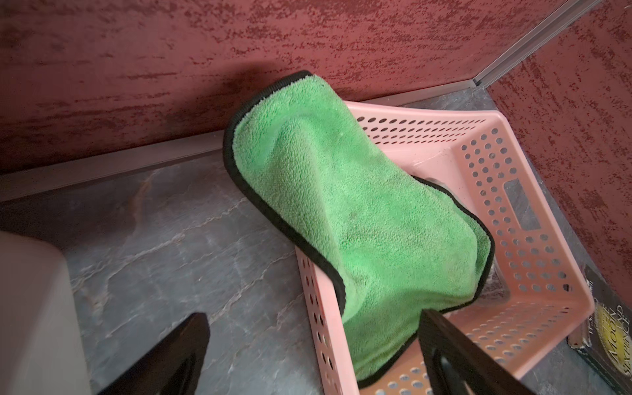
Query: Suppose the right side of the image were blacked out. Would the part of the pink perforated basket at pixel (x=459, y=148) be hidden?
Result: Yes
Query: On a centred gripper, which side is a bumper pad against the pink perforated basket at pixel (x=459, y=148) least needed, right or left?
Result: Left
